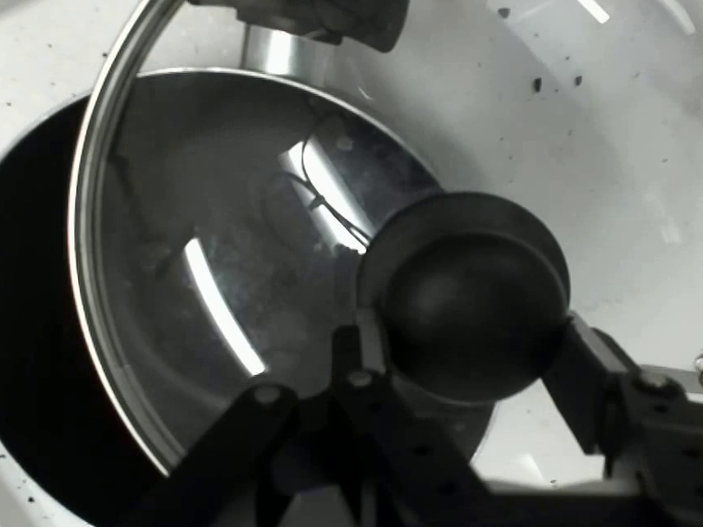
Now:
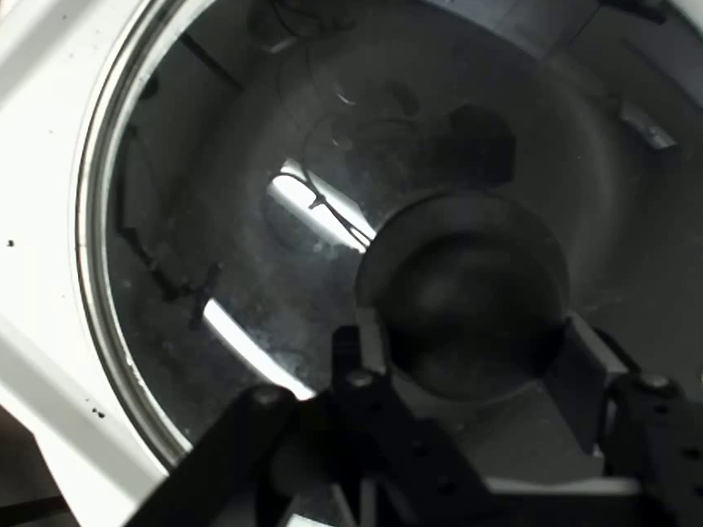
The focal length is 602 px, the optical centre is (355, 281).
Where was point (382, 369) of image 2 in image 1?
on the gripper
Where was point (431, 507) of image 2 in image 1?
on the gripper
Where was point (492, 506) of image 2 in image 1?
on the gripper
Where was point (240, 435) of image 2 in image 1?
on the gripper
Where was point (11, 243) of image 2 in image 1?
out of view
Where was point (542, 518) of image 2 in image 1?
on the gripper
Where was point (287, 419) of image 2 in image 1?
on the gripper
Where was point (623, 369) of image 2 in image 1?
on the gripper
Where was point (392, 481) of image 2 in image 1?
on the gripper
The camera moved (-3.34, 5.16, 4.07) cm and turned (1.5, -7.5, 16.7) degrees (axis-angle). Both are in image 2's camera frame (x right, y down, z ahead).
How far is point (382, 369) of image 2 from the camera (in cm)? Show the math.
Same point in image 1: it moves with the camera, so can't triangulate
Depth ≈ 13.2 cm
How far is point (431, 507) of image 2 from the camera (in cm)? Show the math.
Same point in image 1: it moves with the camera, so can't triangulate
Depth ≈ 8.4 cm
